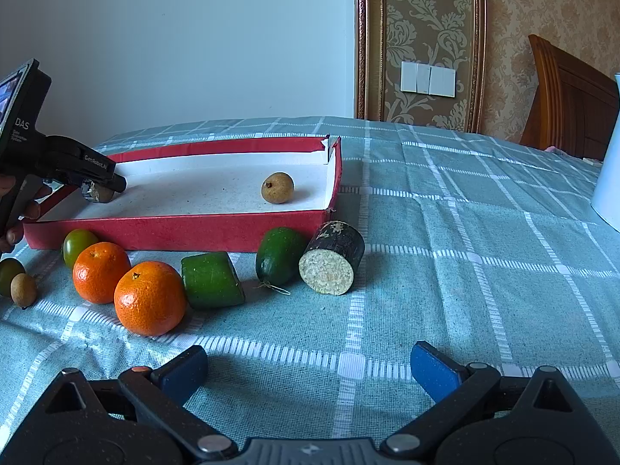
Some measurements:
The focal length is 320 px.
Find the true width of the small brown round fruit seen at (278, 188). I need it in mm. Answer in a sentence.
To fit around the small brown round fruit seen at (278, 188), the fingers should spread 30mm.
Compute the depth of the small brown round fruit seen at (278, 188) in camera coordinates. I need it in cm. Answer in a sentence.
The camera sees the small brown round fruit seen at (278, 188) at a depth of 28.1cm.
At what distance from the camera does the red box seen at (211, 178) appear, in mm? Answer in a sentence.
The distance from the camera to the red box seen at (211, 178) is 348mm.
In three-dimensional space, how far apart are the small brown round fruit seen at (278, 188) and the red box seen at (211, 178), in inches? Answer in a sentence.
Taking depth into account, the small brown round fruit seen at (278, 188) and the red box seen at (211, 178) are 4.5in apart.
